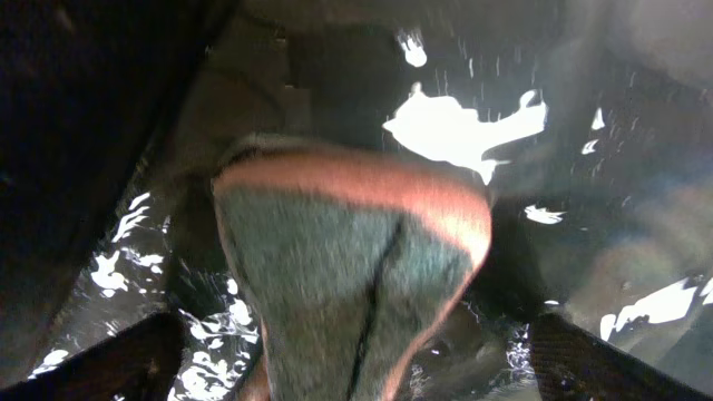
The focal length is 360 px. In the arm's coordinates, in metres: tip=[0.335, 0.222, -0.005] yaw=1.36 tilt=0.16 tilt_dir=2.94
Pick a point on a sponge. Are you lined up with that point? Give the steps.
Sponge: at (351, 279)
Where the gripper would land: (354, 329)
Gap right in the picture ~ 0.000 m
Gap up in the picture ~ 0.021 m
Picture right, in the arm's axes = (cos(yaw), sin(yaw)) = (cos(1.36), sin(1.36)) = (0.209, 0.978)
Picture up, in the arm's axes = (-sin(yaw), cos(yaw)) = (-0.978, 0.209)
Move = gap right * picture right + gap up * picture up = 0.000 * (0.209, 0.978) + 0.021 * (-0.978, 0.209) = (-0.021, 0.004) m
Goal = tip + move = (0.335, 0.222) + (-0.021, 0.004) = (0.314, 0.226) m
Distance to move = sqrt((-0.021)**2 + 0.004**2) = 0.021 m
Lined up (within 0.02 m)? 0.021 >= 0.02, so no
